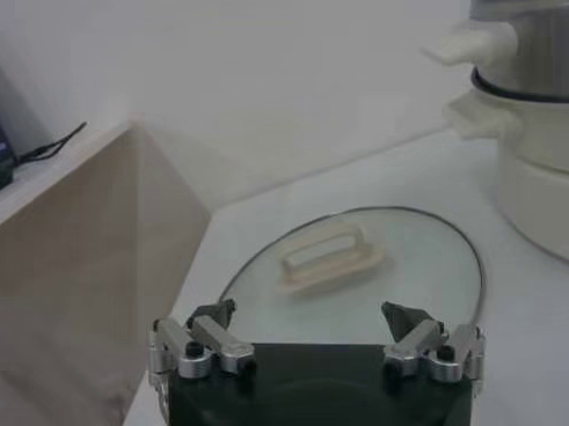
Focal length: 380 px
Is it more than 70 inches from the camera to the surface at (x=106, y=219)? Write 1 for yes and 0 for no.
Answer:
0
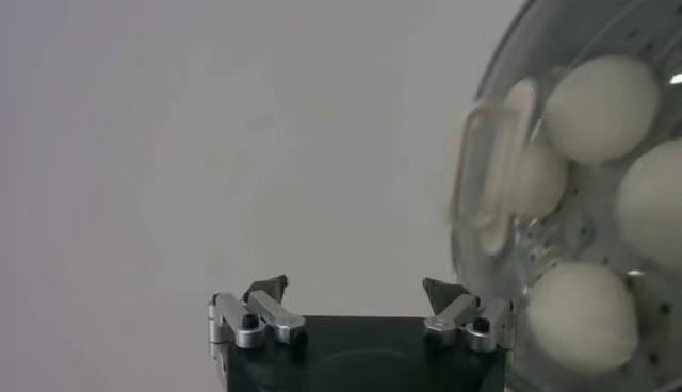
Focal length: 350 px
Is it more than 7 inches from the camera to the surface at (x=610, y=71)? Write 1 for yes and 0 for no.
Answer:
1
